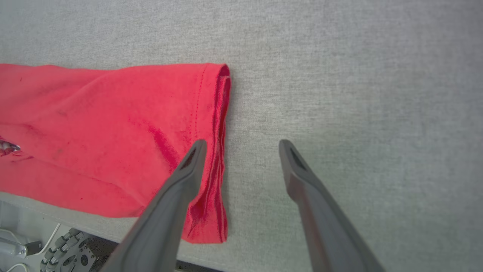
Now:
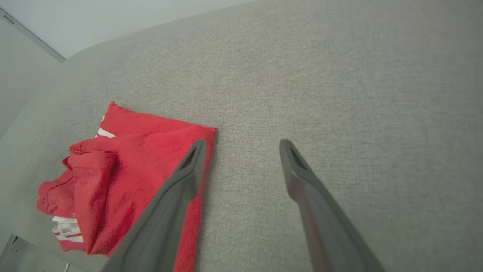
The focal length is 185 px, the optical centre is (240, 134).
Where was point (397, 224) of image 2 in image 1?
[363, 155]
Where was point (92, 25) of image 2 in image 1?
out of view
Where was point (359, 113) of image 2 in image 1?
[334, 11]
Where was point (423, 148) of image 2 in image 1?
[413, 57]
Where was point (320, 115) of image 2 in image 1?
[282, 17]
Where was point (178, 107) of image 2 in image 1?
[100, 27]
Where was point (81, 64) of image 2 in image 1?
out of view
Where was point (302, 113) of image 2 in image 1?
[257, 17]
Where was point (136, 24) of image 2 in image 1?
out of view
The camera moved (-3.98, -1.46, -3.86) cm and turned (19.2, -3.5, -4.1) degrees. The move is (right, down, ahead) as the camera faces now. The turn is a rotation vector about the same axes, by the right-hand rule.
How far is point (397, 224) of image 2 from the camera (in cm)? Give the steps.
In image 1: (363, 155)
Lens distortion: too large to triangulate
Depth ≈ 13.8 cm
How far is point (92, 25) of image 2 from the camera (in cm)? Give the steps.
In image 1: out of view, so can't triangulate
Depth ≈ 70.6 cm
